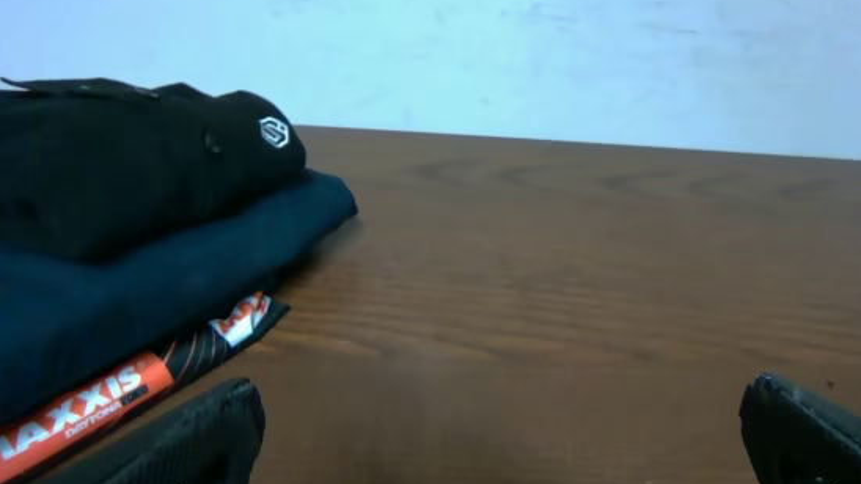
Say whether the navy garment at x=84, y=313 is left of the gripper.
yes
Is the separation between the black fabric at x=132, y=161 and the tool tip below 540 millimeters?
yes
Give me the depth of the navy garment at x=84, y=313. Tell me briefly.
220 millimeters.
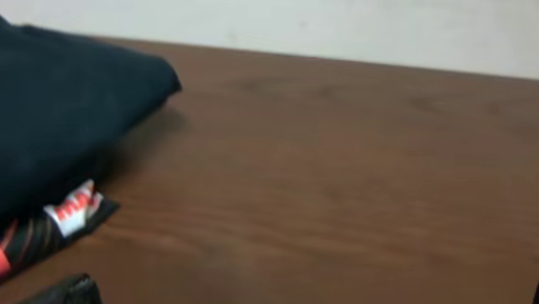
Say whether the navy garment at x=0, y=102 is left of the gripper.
yes
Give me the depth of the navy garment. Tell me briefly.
280 millimeters.
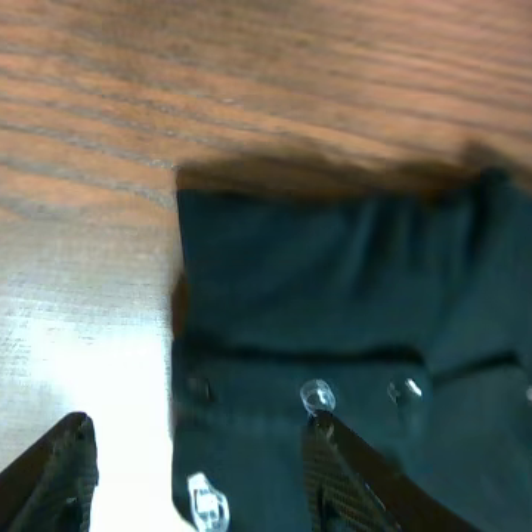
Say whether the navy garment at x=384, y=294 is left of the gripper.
no
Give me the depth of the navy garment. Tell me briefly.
198 millimeters.
